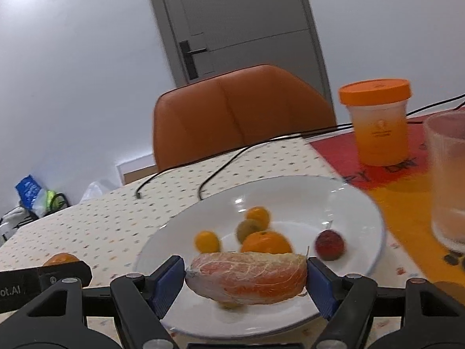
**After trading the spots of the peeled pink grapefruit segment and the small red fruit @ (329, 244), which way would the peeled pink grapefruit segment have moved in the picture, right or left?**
right

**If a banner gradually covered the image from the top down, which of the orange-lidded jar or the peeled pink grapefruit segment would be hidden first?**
the orange-lidded jar

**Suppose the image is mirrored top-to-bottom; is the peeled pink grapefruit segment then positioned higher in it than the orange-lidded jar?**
yes

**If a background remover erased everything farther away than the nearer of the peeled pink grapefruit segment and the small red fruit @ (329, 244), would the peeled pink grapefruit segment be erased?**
no

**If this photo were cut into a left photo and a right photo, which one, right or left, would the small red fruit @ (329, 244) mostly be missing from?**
left

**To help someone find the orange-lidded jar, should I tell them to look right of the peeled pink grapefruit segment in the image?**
yes

